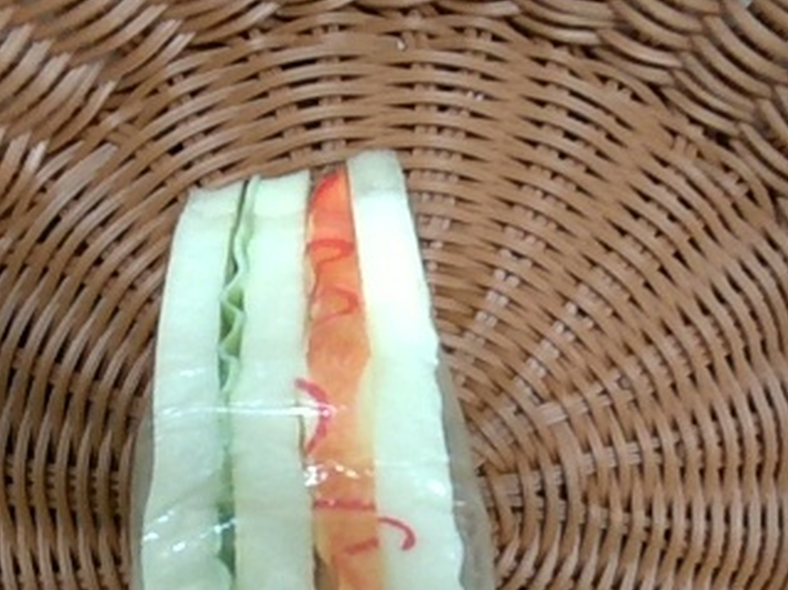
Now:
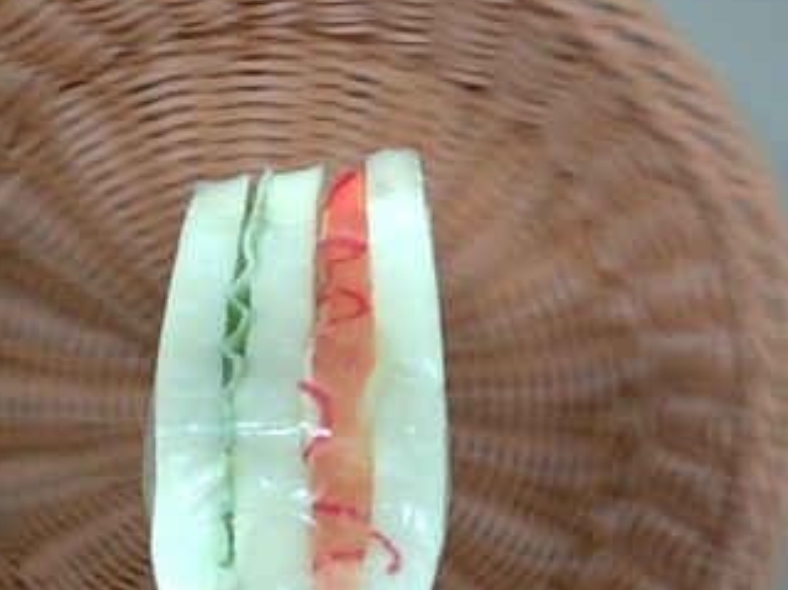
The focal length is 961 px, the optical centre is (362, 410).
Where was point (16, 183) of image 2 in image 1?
[102, 158]
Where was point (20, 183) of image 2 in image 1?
[109, 160]
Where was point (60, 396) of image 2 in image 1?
[105, 447]
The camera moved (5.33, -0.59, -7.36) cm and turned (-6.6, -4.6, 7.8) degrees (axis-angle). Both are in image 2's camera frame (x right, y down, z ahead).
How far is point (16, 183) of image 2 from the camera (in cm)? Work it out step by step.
Same point in image 1: (102, 158)
Lens distortion: small
Without the rotation = (102, 158) rotated by (6.6, 4.6, -7.8) degrees = (136, 76)
Disparity in x = 136 - 16 = 120 px
Pixels from centre = 136 - 362 = -226 px
Depth = (focal length * move right - pixels from centre * move ahead) / disparity = (961 * 5.33 - (-226) * (-7.36)) / 120 = (5122.13 - 1663.36) / 120 = 3458.77 / 120 = 28.8 cm
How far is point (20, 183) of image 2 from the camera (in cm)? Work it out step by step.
Same point in image 1: (109, 160)
Lens distortion: small
Without the rotation = (109, 160) rotated by (6.6, 4.6, -7.8) degrees = (143, 77)
Disparity in x = 143 - 20 = 123 px
Pixels from centre = 143 - 362 = -219 px
Depth = (focal length * move right - pixels from centre * move ahead) / disparity = (961 * 5.33 - (-219) * (-7.36)) / 123 = (5122.13 - 1611.84) / 123 = 3510.29 / 123 = 28.5 cm
